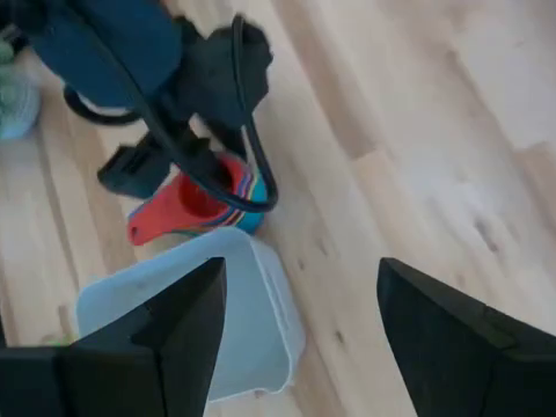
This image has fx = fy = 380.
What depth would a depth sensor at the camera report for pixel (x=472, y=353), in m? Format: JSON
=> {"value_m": 0.07}
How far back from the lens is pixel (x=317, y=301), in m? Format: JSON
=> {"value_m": 0.36}
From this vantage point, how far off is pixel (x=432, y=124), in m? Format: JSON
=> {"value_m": 0.35}
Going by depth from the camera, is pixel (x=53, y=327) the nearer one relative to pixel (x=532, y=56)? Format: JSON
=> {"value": false}
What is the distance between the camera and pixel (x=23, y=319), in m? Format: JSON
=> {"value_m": 0.48}
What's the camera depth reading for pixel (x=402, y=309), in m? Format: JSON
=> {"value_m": 0.09}
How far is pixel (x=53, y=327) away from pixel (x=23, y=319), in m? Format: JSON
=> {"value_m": 0.05}
